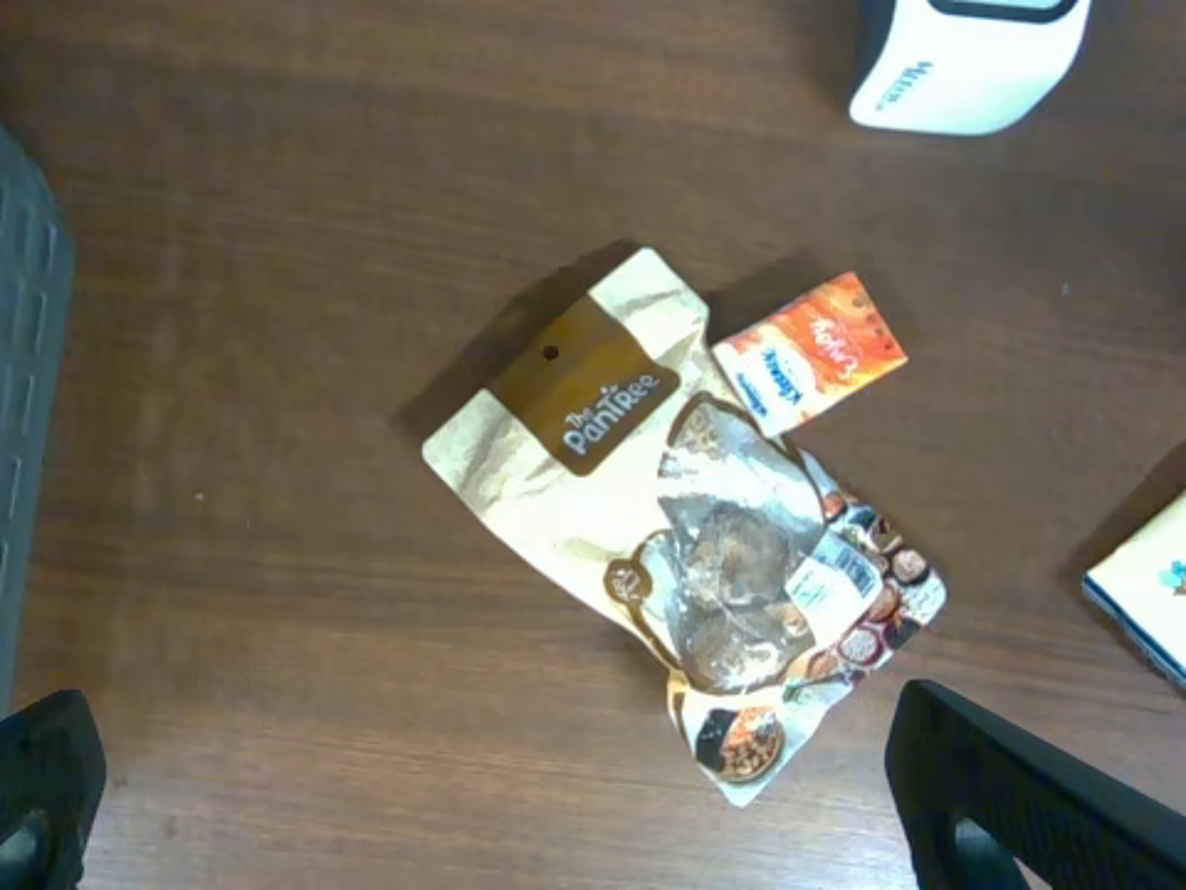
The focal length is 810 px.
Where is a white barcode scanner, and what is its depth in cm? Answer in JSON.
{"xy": [962, 63], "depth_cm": 37.2}
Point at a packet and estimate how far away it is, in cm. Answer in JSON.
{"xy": [606, 458], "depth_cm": 36.4}
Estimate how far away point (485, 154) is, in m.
0.415
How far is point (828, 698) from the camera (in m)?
0.372
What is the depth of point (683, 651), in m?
0.363
